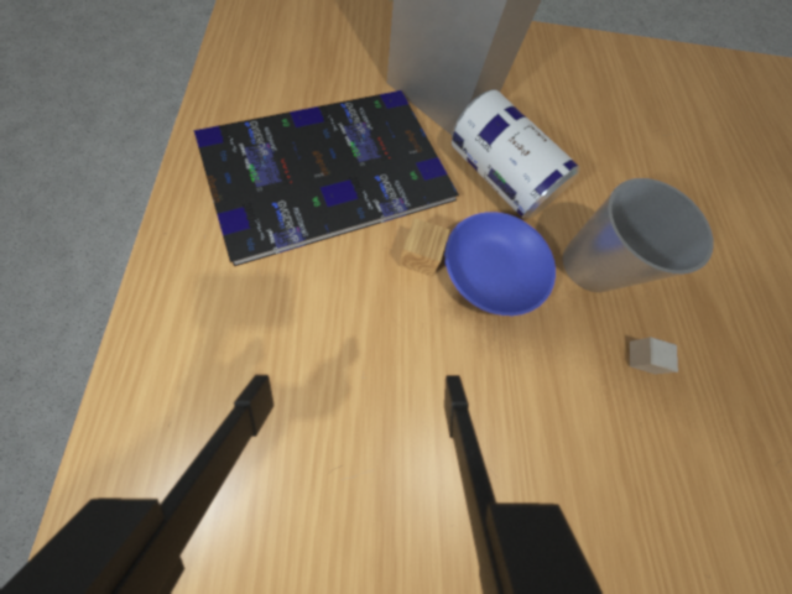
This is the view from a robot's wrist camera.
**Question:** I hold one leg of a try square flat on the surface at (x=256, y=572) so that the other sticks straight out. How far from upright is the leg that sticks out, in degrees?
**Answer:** 0

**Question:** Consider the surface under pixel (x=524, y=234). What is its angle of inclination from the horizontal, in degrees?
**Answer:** 50

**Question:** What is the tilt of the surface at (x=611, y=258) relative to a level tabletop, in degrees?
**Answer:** 80

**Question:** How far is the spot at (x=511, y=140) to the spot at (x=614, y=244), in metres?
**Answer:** 0.132

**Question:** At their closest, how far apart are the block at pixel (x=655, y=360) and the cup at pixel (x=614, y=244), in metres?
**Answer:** 0.049

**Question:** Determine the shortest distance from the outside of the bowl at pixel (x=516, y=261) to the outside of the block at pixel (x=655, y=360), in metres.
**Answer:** 0.096

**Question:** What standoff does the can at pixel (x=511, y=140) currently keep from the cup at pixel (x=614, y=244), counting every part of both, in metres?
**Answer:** 0.035

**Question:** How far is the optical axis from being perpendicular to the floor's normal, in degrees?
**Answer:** 70

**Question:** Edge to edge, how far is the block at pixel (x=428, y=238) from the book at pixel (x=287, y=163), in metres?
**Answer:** 0.024

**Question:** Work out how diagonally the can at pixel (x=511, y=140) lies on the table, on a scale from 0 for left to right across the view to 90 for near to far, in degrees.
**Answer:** 52

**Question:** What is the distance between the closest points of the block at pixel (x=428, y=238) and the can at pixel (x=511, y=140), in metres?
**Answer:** 0.082

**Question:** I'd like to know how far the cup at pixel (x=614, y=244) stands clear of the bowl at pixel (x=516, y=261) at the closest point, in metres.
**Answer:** 0.023

